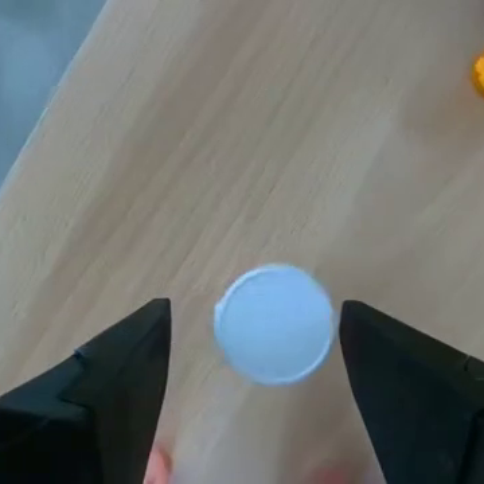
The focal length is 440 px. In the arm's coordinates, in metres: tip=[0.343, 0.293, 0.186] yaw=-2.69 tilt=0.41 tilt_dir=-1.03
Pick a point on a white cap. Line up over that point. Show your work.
White cap: pixel (273, 308)
Spot straight below the gripper: (265, 321)
Error right in the picture: about 0.001 m
Error up in the picture: about 0.005 m
Picture right, in the arm's axes = (cos(yaw), sin(yaw)) = (cos(-2.69), sin(-2.69)) = (-0.900, -0.436)
Picture up, in the arm's axes = (-sin(yaw), cos(yaw)) = (0.436, -0.900)
Move = error right * picture right + error up * picture up = 0.001 * (-0.900, -0.436) + 0.005 * (0.436, -0.900) = (0.001, -0.005) m
New position = tip + move = (0.343, 0.293) + (0.001, -0.005) = (0.344, 0.288) m
Distance to move = sqrt(0.001^2 + (-0.005)^2) = 0.005 m
Lined up before moving (within 0.02 m)? 0.005 < 0.02, so yes
